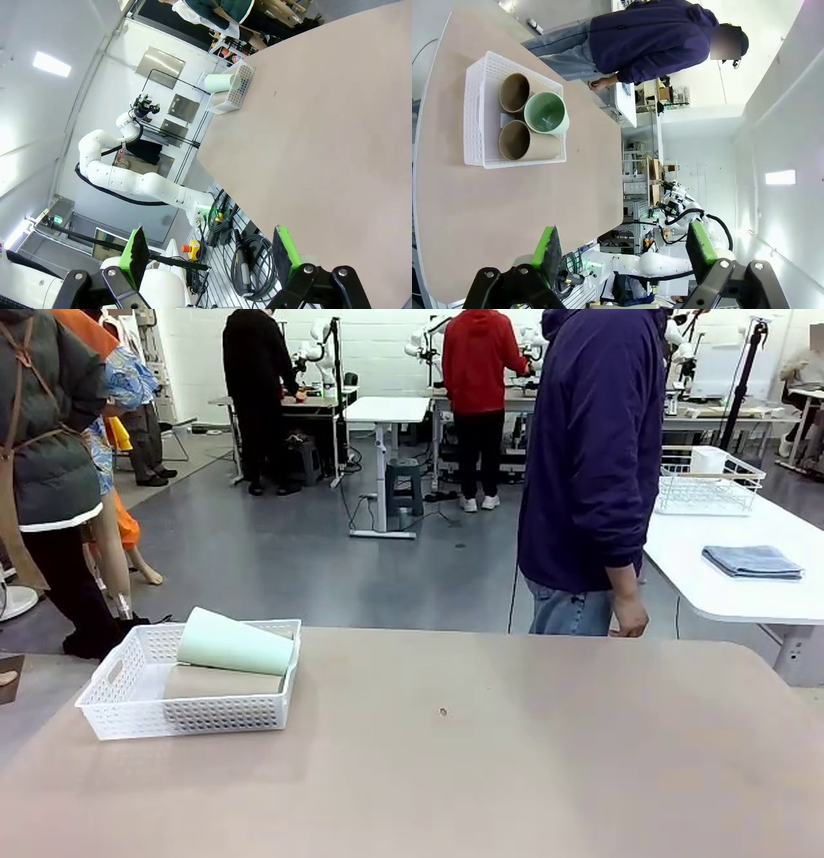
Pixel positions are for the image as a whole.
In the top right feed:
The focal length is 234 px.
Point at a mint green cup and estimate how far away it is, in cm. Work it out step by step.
Position in the image: (545, 112)
Edge pixels: (523, 114), (567, 114)
Apparent size = 567 − 523 = 44 px
Real size ≈ 9.0 cm
Depth = focal length × real size / apparent size = 234 × 9.0 / 44 = 47.9 cm
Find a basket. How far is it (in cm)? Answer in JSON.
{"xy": [473, 115], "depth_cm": 36.2}
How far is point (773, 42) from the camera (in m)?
3.267
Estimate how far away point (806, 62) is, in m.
1.743
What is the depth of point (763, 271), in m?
0.079
